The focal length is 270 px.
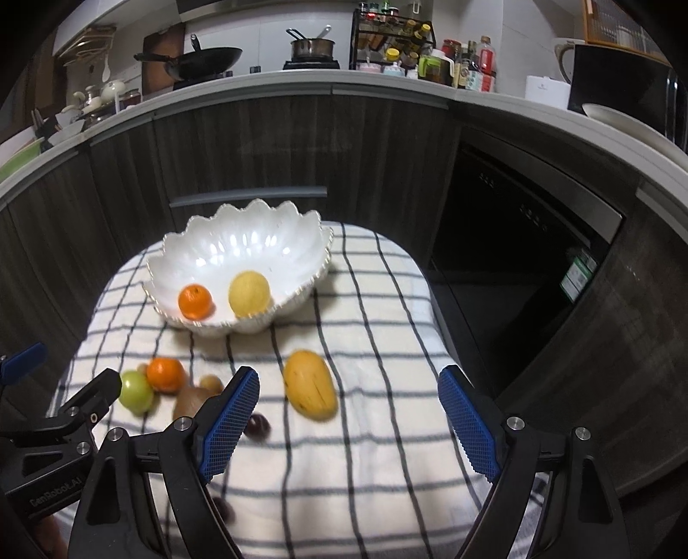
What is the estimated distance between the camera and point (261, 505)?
0.573ft

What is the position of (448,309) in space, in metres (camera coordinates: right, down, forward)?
(0.342, 0.044, 0.863)

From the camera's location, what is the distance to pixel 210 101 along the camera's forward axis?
0.551 meters

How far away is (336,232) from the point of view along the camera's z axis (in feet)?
1.662

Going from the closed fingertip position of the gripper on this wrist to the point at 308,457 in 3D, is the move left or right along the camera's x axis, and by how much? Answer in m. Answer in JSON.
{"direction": "left", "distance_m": 0.039}

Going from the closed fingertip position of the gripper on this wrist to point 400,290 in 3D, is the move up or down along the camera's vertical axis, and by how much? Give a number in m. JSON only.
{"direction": "up", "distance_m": 0.046}

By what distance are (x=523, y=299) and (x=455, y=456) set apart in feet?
1.314

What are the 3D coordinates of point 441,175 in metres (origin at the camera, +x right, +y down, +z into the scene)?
(0.312, -0.406, 0.789)

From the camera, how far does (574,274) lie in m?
0.322

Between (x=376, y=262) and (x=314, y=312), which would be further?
(x=376, y=262)

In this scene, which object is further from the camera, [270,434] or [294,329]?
[294,329]

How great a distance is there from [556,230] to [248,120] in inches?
32.57

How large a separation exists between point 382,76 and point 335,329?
2.278 ft

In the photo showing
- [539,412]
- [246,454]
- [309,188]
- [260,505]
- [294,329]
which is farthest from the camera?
[309,188]

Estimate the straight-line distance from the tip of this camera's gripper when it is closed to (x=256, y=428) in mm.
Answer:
150

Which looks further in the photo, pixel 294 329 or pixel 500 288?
pixel 500 288

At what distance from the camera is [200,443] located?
0.062 m

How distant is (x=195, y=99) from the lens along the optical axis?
1.758ft

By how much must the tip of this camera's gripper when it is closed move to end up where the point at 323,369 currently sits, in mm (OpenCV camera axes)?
(-26, 37, 131)

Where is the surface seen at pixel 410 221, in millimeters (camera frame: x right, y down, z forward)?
(221, -269, 911)

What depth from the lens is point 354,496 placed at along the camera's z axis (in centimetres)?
19.1

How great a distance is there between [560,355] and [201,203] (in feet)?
3.563

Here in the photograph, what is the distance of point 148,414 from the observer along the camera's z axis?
219 millimetres

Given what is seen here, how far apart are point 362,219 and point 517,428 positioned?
0.889 metres

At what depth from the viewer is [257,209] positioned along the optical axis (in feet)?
1.455

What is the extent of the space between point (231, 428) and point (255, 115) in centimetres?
82.4

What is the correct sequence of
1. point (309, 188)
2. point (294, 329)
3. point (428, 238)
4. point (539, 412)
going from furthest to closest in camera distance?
point (428, 238)
point (309, 188)
point (539, 412)
point (294, 329)
